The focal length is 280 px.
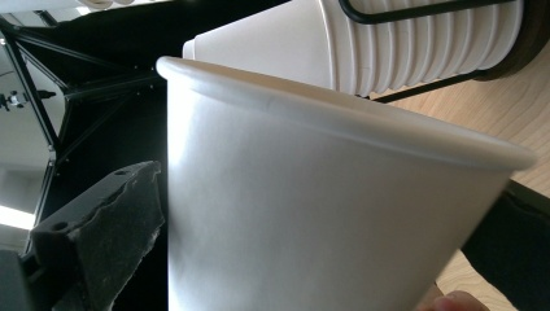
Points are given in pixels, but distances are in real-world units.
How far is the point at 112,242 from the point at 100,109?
1684mm

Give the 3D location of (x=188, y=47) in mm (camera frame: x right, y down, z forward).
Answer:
(-67, -85, 219)

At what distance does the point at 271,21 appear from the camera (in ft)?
0.663

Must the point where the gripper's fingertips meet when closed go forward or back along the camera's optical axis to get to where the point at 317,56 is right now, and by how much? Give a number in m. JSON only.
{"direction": "forward", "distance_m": 0.085}

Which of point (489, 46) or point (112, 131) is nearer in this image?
point (489, 46)

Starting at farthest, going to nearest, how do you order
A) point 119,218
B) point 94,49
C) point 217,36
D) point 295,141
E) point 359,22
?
point 94,49, point 217,36, point 359,22, point 119,218, point 295,141

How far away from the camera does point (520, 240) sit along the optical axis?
0.065m

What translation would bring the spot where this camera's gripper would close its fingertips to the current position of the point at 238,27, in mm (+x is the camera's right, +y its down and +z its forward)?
(-36, -102, 98)

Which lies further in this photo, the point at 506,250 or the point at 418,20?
the point at 418,20

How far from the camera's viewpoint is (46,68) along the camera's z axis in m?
1.379

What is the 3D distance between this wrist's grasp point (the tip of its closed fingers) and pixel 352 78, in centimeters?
12.1

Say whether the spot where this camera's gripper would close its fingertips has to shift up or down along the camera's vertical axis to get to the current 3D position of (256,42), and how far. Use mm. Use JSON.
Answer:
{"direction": "up", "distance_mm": 88}

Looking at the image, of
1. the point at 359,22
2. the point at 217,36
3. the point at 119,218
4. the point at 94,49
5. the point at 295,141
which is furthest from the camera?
the point at 94,49

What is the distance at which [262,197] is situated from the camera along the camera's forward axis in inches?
2.01

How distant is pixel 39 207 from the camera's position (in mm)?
1331

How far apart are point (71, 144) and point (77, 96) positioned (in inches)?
10.41

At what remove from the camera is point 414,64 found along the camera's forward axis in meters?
0.201

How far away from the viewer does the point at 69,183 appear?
4.452ft

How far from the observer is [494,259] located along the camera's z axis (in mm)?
70

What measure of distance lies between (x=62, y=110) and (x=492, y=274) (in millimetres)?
1832

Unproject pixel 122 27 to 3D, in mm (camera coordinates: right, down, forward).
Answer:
(-709, -599, 1310)

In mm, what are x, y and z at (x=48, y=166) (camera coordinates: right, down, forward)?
(-1083, 53, 1343)

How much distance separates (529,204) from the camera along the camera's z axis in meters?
0.064

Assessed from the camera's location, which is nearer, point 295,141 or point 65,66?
point 295,141

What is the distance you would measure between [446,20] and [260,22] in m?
0.126

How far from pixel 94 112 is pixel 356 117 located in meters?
1.738

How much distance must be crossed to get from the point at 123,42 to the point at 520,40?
1.544 meters
